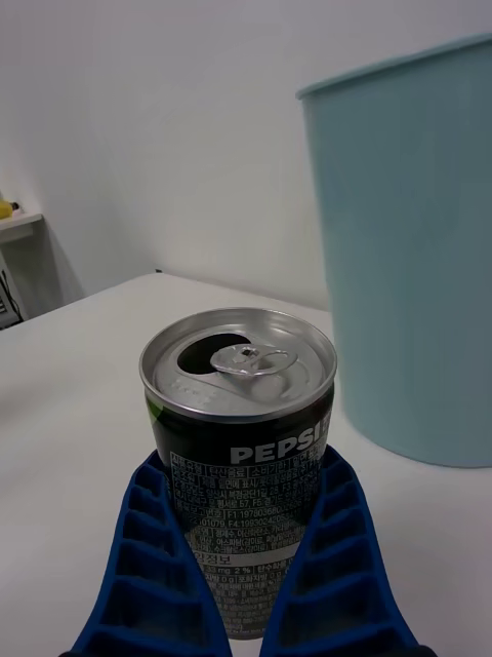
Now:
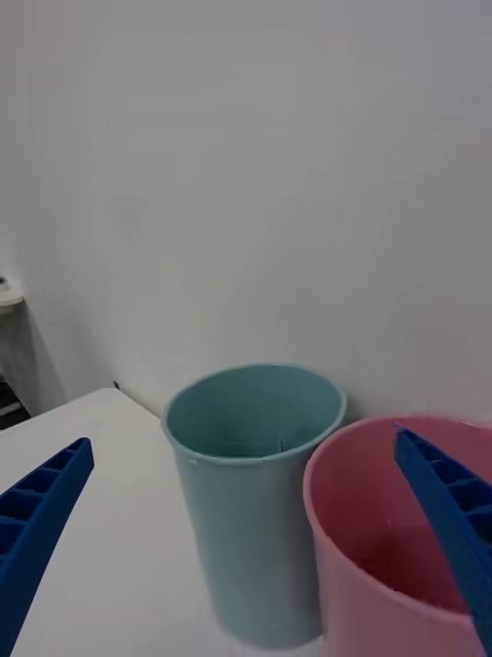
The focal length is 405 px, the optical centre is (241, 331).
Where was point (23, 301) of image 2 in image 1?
[42, 218]
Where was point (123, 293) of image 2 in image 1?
[167, 122]
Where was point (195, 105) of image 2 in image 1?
out of view
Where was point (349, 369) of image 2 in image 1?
out of view
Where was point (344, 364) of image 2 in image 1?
out of view
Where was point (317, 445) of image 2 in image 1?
out of view
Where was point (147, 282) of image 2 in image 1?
[201, 82]
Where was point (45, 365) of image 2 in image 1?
[73, 289]
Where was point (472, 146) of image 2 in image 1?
out of view
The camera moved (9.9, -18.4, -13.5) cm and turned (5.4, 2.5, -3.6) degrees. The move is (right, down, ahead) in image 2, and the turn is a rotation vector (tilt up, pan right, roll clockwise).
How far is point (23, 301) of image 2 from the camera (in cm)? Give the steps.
In image 1: (42, 218)
Lens distortion: small
Corrected for the turn = (42, 218) rotated by (-5.4, -2.5, 3.6) degrees = (31, 243)
Disparity in y = 243 − 301 = -58 px
Pixels from centre = 243 − 331 = -88 px
Depth = (focal length × move down − pixels from centre × move ahead) / disparity = (405 × (-18.4) − (-88) × (-13.5)) / (-58) = (-7452 − 1188) / (-58) = -8640 / (-58) = 149.0 cm
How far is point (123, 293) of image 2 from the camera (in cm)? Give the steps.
In image 1: (167, 122)
Lens distortion: small
Corrected for the turn = (167, 122) rotated by (-5.4, -2.5, 3.6) degrees = (164, 162)
Disparity in y = 162 − 293 = -131 px
Pixels from centre = 162 − 331 = -169 px
Depth = (focal length × move down − pixels from centre × move ahead) / disparity = (405 × (-18.4) − (-169) × (-13.5)) / (-131) = (-7452 − 2281.5) / (-131) = -9733.5 / (-131) = 74.3 cm
